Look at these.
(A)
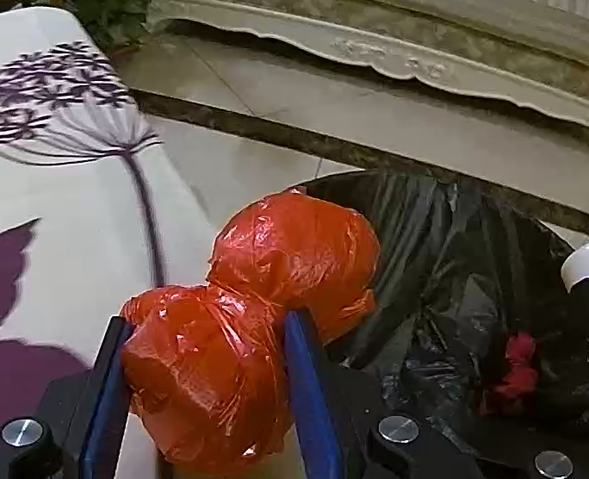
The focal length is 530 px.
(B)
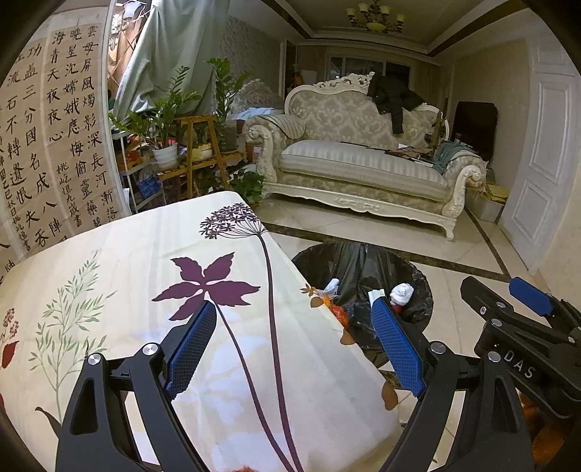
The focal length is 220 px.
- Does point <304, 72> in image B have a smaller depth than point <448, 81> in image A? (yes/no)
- no
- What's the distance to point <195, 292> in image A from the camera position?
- 11.6 centimeters
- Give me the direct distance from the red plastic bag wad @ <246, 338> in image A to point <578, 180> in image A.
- 160.1 centimeters
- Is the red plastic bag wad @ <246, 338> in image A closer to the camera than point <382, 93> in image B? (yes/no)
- yes
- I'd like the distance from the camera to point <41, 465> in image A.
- 6.8 centimeters
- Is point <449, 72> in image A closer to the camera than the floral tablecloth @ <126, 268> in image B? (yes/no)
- no
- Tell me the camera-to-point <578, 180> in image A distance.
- 143.6 centimeters
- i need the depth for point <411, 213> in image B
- 149.2 centimeters
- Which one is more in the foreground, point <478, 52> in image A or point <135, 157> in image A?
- point <135, 157> in image A
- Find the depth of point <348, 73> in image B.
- 433.2 centimeters
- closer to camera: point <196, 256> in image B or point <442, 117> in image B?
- point <196, 256> in image B
